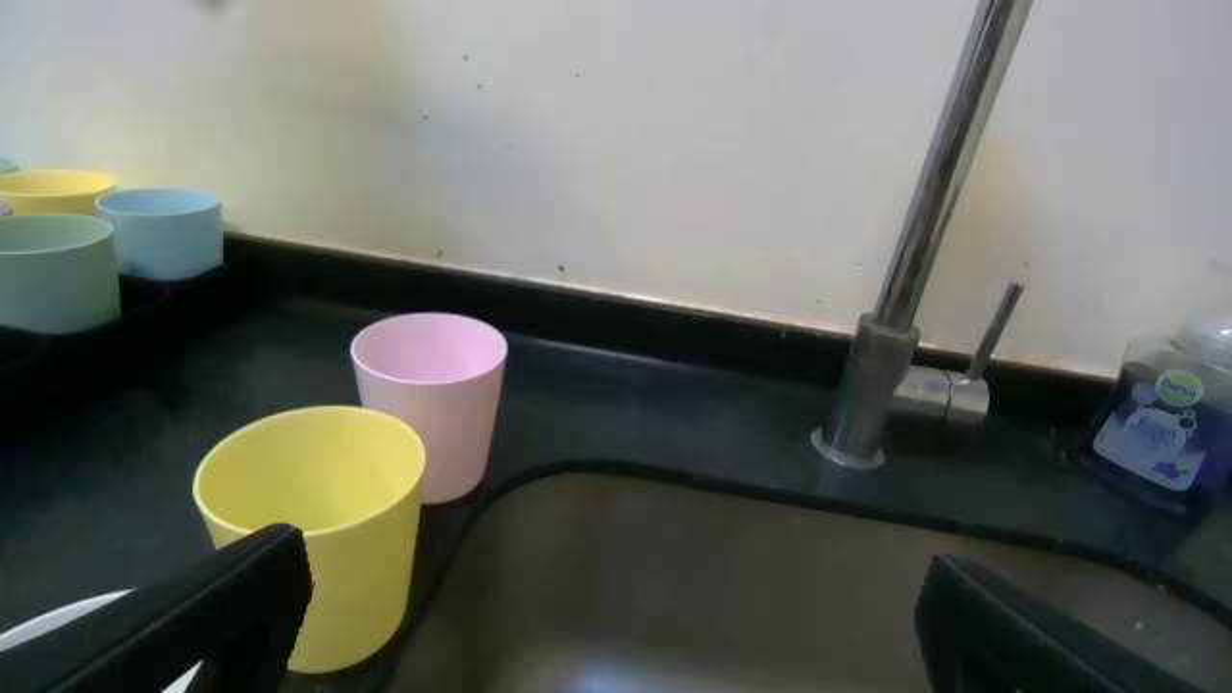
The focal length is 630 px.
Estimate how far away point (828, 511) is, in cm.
37.7
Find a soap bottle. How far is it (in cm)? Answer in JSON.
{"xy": [1157, 443], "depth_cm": 41.9}
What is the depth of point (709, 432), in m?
0.424
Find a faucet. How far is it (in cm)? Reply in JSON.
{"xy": [888, 385], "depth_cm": 38.7}
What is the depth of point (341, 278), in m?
0.507
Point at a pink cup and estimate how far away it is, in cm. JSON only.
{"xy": [426, 355], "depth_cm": 34.0}
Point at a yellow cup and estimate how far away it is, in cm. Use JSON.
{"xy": [318, 468], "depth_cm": 26.1}
